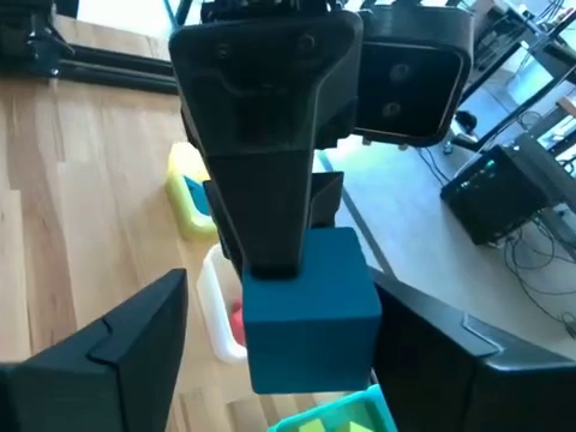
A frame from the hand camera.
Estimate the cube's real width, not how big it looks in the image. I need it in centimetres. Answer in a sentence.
Side to side, the width of the cube is about 3.1 cm.
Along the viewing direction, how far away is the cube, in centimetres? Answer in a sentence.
From the lens, the cube is about 8.9 cm away.
